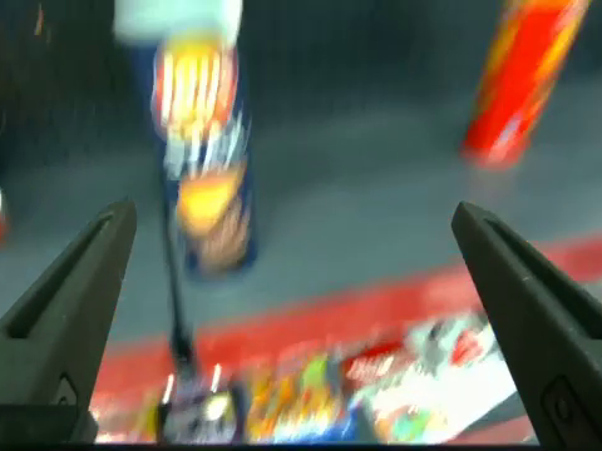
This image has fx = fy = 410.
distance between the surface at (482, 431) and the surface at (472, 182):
17 in
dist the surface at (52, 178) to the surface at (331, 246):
13 in
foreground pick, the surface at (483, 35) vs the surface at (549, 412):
the surface at (549, 412)
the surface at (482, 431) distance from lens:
26 in
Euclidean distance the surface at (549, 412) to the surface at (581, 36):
29 in
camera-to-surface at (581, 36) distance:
25 in
